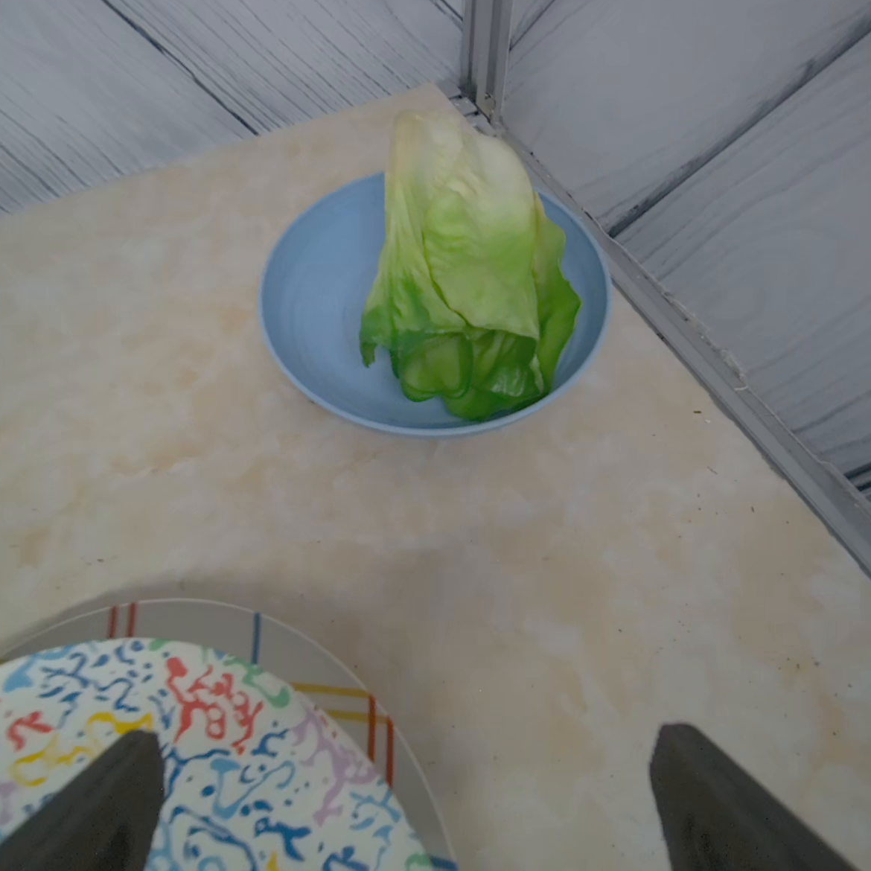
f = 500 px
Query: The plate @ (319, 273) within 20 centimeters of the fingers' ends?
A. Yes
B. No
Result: B
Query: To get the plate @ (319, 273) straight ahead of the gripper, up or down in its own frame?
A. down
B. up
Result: B
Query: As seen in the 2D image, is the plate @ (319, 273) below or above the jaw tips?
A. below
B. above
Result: B
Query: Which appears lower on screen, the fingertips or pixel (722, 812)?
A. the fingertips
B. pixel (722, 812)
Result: B
